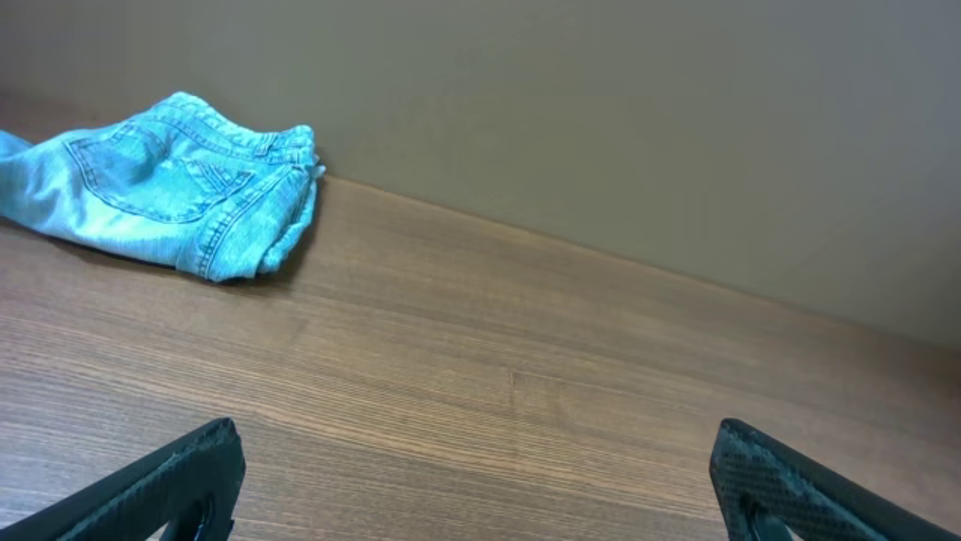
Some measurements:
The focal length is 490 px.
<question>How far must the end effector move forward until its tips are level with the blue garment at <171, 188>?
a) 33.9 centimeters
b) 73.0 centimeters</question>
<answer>a) 33.9 centimeters</answer>
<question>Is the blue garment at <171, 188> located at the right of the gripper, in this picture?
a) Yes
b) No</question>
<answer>b) No</answer>
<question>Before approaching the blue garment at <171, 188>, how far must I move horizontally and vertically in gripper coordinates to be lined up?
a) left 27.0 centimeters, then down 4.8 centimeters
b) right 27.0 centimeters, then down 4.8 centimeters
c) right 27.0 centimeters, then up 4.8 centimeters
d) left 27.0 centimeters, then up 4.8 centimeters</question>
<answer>a) left 27.0 centimeters, then down 4.8 centimeters</answer>
